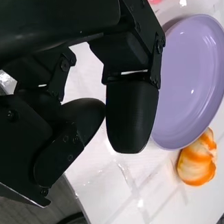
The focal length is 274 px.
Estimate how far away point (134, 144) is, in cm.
13.1
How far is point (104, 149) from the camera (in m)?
0.356
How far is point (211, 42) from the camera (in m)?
0.437
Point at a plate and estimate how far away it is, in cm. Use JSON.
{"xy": [193, 80], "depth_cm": 43.9}
